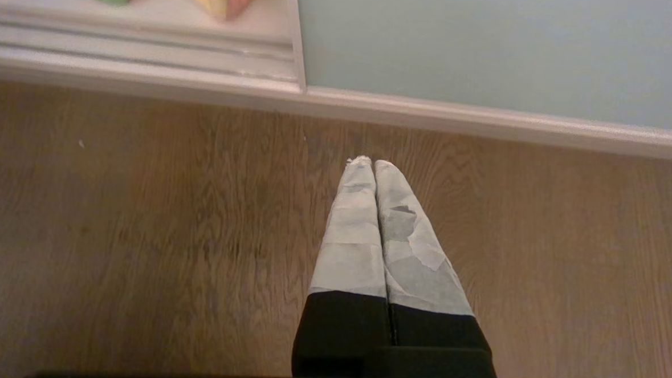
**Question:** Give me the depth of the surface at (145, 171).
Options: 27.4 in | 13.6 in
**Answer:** 27.4 in

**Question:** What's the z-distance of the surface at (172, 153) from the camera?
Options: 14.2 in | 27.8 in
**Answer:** 27.8 in

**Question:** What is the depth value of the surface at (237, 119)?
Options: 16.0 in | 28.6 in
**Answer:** 28.6 in

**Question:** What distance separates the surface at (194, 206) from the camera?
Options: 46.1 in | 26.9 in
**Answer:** 26.9 in

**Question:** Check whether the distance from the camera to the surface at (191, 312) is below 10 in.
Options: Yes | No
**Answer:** No

